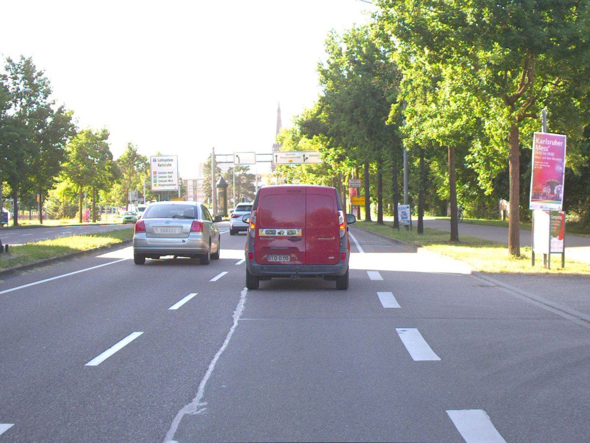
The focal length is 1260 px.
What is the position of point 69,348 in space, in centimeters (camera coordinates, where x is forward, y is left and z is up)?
(1293, 229, -129)

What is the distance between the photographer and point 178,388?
10.3 m

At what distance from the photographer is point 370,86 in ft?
188

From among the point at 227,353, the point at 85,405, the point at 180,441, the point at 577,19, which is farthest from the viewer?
the point at 577,19

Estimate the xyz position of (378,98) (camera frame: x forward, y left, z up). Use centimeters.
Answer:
(5762, -380, 559)

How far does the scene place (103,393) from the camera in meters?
9.95

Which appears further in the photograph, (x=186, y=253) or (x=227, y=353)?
(x=186, y=253)

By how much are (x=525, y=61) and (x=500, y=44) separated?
0.63 meters

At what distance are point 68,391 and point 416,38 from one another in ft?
64.5

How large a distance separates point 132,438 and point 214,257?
66.5 ft

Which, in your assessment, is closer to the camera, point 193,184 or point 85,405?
point 85,405

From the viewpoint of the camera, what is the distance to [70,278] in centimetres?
2362

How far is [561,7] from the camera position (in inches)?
1058

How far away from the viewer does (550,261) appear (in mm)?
28602

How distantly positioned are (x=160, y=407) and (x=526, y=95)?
21257 millimetres

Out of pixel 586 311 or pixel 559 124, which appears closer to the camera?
pixel 586 311

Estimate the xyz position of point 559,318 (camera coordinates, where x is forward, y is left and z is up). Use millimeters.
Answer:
(16460, -3452, -1257)

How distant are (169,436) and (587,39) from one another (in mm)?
19563

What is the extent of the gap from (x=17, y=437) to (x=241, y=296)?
38.4ft

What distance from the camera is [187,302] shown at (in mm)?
18734

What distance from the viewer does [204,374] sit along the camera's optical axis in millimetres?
11121

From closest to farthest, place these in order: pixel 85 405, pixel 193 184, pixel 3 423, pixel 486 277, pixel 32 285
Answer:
pixel 3 423, pixel 85 405, pixel 32 285, pixel 486 277, pixel 193 184

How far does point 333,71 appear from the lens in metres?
78.9
